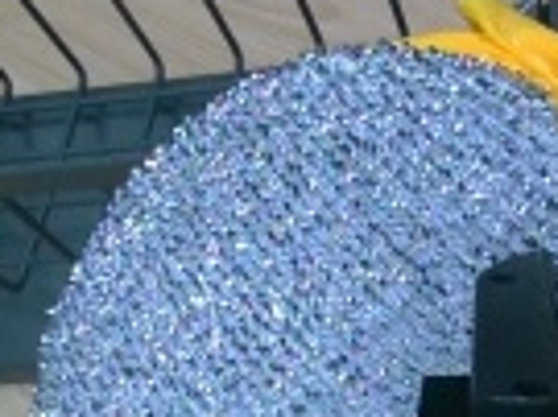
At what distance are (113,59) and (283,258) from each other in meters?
0.289

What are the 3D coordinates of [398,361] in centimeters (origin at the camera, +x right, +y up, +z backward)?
(1.5, -1.9, -11.1)

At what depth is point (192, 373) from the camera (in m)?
0.126

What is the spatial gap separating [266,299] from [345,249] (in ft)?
0.041

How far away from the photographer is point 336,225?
12.1 centimetres

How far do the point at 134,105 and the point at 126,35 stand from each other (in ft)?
0.232

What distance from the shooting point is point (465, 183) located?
0.380 feet

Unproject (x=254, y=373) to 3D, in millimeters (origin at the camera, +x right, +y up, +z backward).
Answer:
(-3, -22, -121)

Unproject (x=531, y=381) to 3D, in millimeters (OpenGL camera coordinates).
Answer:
(22, -15, -76)

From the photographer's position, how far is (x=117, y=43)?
402mm

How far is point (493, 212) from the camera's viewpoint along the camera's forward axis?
11.3cm

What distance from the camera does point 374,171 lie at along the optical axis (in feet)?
0.399

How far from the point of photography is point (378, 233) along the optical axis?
118 millimetres

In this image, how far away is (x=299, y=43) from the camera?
365 mm

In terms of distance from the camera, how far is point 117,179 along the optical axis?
21.2 centimetres
